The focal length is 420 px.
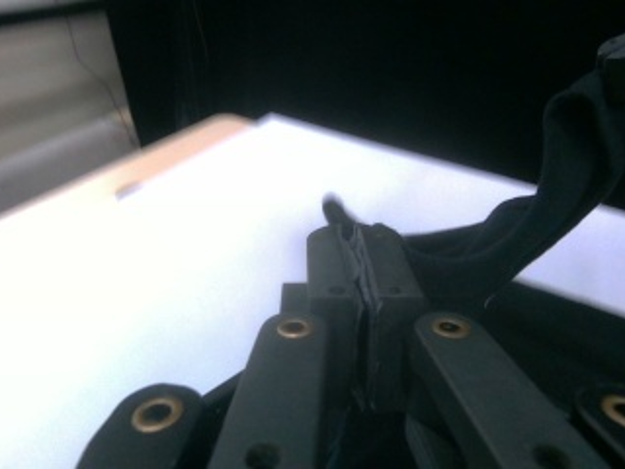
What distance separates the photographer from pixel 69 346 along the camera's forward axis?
0.985 ft

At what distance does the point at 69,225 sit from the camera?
0.416 metres

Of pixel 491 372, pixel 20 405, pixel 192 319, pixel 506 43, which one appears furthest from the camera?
pixel 506 43

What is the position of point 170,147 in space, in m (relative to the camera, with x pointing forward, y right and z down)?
(0.604, -0.204, -0.125)

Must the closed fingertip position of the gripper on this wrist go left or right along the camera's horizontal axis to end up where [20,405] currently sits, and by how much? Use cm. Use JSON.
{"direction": "left", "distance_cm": 19.4}

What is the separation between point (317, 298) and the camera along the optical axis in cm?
8.2

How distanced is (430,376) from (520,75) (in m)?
1.240

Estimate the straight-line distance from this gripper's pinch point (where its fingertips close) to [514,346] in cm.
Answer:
25.5

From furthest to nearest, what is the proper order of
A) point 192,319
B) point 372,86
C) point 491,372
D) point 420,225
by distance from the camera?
point 372,86 > point 420,225 > point 192,319 > point 491,372

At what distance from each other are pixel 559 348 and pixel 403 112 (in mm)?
1094

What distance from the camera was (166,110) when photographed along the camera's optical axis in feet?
4.941

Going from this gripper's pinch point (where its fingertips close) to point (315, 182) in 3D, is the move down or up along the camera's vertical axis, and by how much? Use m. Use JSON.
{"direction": "up", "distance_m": 0.067}

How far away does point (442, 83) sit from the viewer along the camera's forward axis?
1.202 meters

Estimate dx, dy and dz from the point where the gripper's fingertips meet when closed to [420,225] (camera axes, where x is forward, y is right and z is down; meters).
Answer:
(0.322, 0.102, -0.015)

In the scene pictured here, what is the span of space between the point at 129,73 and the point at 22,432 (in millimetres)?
1342

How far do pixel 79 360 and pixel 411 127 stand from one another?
1201mm

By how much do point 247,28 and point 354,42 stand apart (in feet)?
1.287

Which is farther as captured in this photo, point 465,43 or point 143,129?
point 143,129

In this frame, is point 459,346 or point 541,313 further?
point 541,313

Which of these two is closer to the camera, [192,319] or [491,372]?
[491,372]

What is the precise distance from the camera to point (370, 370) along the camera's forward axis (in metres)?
0.081

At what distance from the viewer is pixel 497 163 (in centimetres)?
124.4

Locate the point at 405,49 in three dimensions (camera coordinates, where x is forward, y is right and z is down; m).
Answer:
(1.205, 0.264, -0.527)

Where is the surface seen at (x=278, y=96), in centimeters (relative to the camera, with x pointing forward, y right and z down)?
(148.6, -12.1, -48.5)

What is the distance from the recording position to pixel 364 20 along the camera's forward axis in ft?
3.989

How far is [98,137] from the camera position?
2.065m

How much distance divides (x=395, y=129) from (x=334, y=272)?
1320 millimetres
